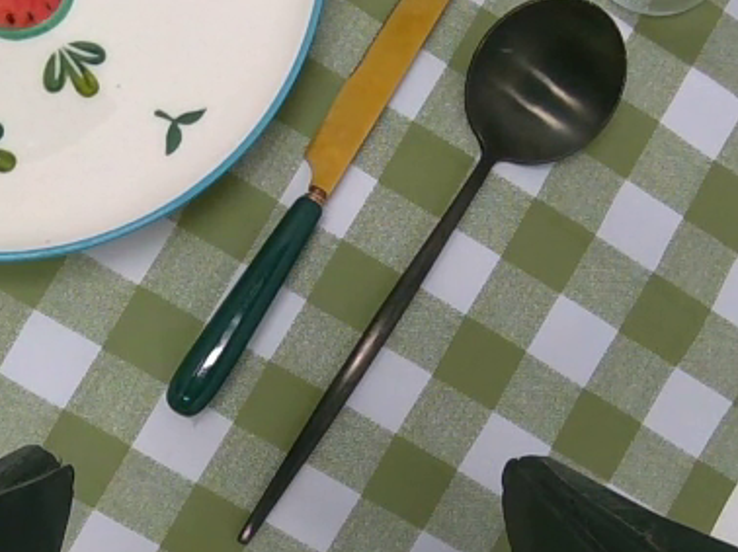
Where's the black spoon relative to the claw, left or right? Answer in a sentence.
The answer is right.
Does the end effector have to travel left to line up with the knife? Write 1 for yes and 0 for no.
0
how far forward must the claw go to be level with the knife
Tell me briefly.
About 16.1 centimetres along the axis.
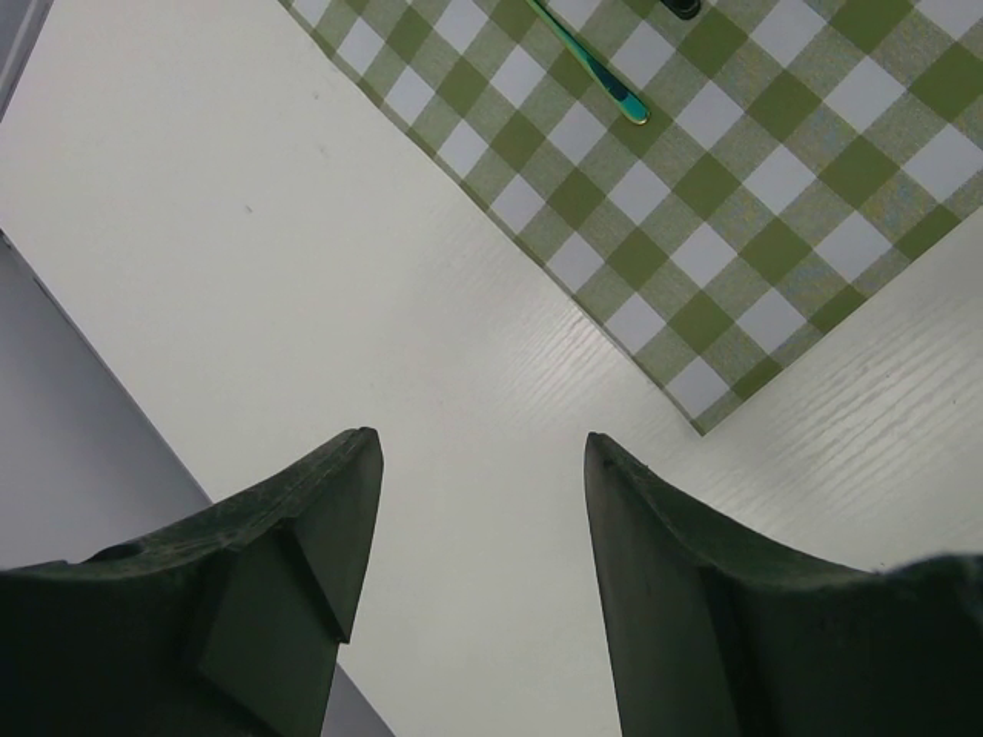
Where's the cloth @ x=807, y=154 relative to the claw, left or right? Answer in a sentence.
The answer is right.
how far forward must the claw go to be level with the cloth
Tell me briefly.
About 18.6 centimetres along the axis.
